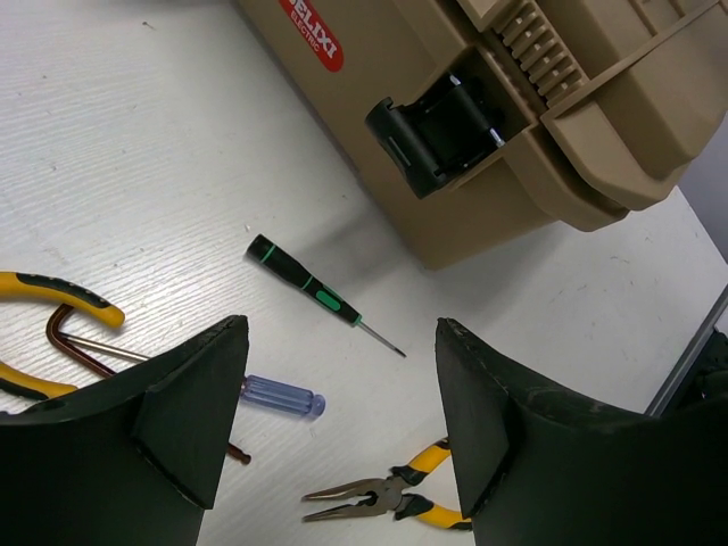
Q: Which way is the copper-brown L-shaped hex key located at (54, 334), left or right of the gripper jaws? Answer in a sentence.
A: The side of the gripper that the copper-brown L-shaped hex key located at (54, 334) is on is the left.
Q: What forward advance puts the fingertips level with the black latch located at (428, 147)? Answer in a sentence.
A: The black latch located at (428, 147) lies ahead of the gripper tips, along the gripper axis, by 0.107 m.
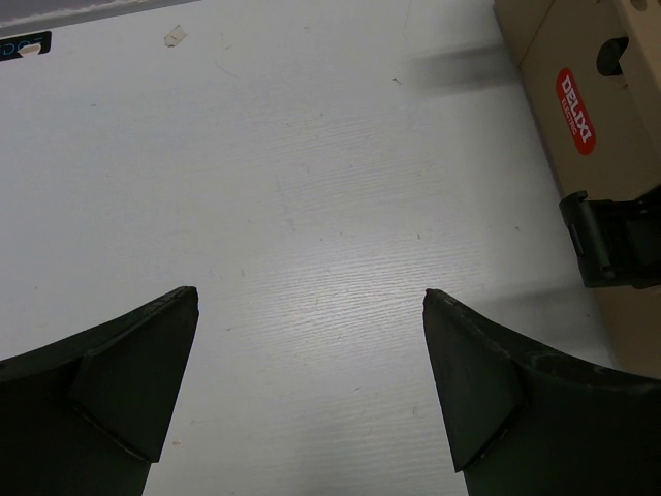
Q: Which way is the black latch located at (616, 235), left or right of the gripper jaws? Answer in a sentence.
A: The side of the gripper that the black latch located at (616, 235) is on is the right.
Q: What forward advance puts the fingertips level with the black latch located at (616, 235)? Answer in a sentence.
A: The black latch located at (616, 235) lies ahead of the gripper tips, along the gripper axis, by 0.063 m.
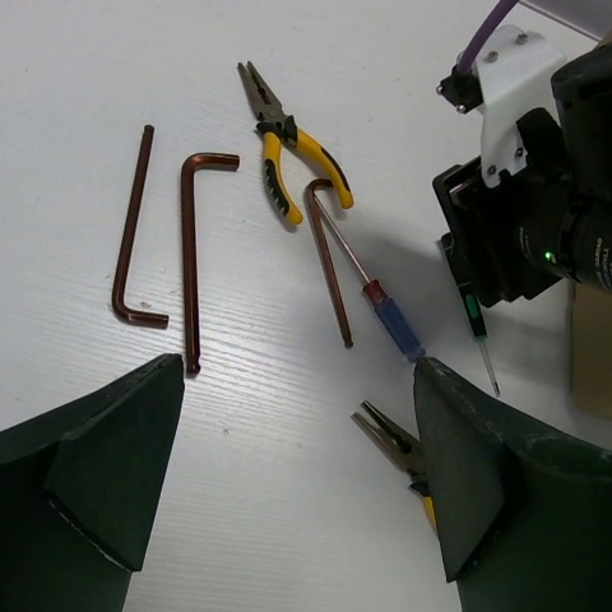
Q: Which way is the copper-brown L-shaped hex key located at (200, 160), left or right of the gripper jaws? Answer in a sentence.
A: The side of the gripper that the copper-brown L-shaped hex key located at (200, 160) is on is the left.
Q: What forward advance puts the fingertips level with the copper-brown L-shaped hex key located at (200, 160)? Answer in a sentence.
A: The copper-brown L-shaped hex key located at (200, 160) lies ahead of the gripper tips, along the gripper axis, by 0.258 m.
